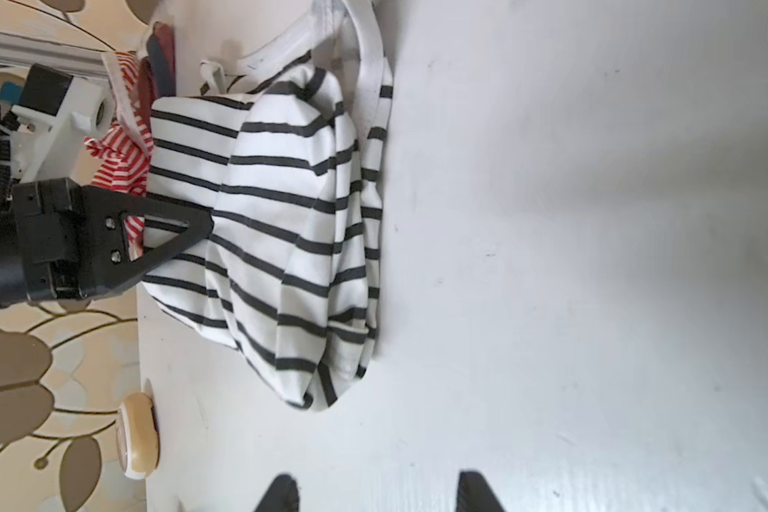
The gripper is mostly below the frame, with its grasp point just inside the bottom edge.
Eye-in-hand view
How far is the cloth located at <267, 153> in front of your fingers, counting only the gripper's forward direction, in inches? Approximately 7.4 in.
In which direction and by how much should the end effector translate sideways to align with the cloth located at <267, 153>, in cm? 5.8 cm to the left.
